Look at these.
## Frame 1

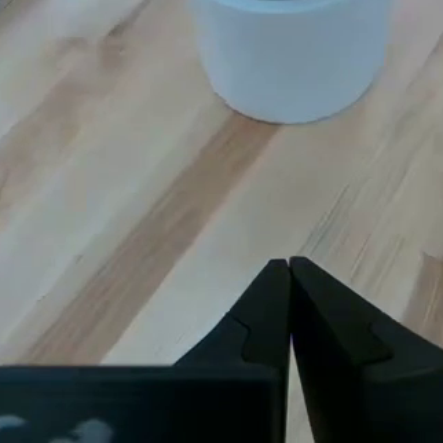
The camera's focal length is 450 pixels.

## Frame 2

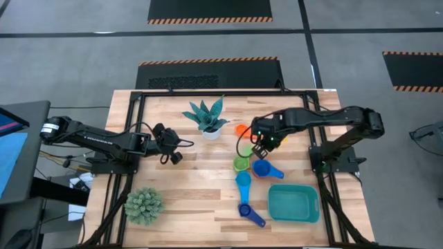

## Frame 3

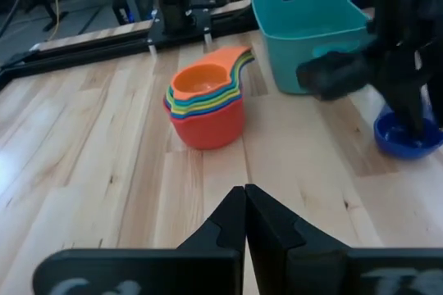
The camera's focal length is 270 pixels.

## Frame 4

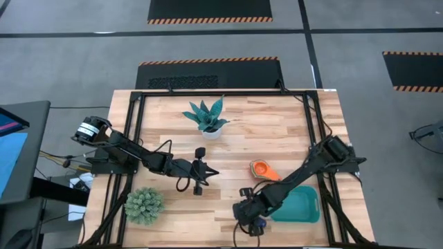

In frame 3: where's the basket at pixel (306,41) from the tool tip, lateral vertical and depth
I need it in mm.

78 right, 68 up, 193 forward

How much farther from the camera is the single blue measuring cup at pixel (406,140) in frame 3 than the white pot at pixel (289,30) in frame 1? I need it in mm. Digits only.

57

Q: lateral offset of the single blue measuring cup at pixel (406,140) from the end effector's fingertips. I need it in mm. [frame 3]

156 right

